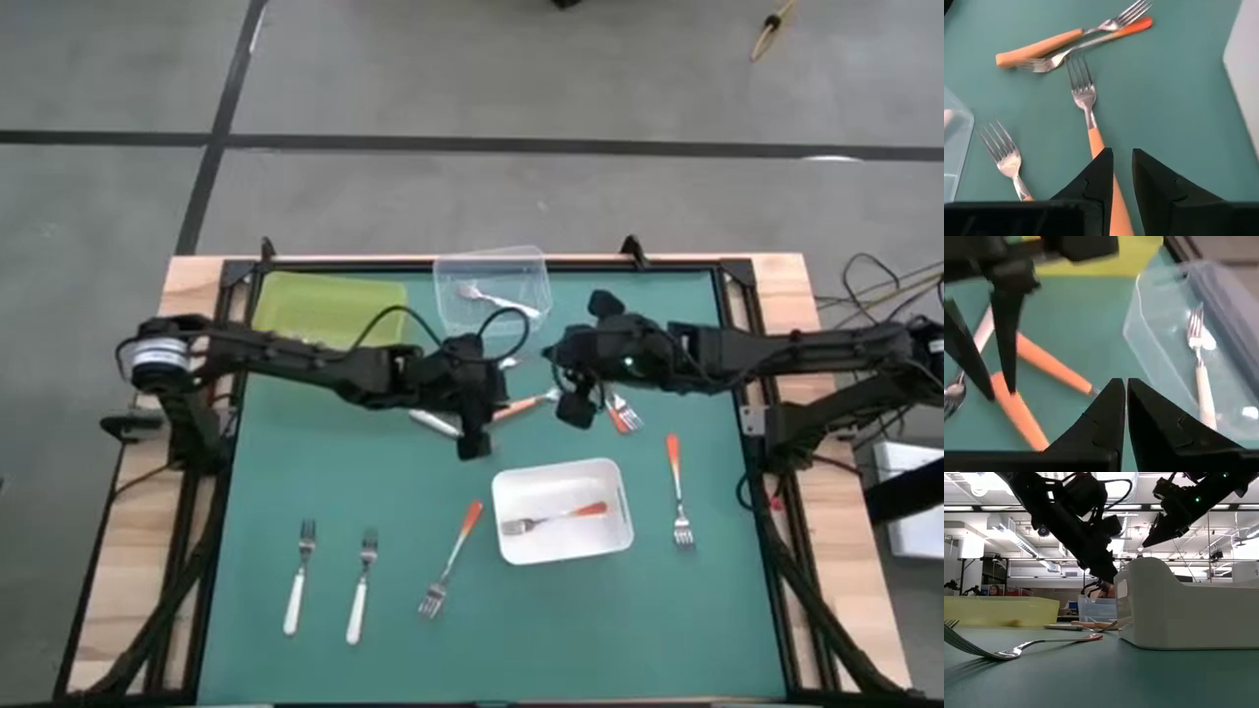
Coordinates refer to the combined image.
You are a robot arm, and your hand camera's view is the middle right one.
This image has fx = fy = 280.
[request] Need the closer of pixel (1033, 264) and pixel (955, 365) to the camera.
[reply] pixel (1033, 264)
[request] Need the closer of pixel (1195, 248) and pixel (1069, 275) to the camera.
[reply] pixel (1069, 275)
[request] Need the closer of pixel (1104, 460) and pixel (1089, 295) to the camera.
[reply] pixel (1104, 460)
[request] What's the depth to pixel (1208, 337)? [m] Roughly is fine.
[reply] 0.39 metres
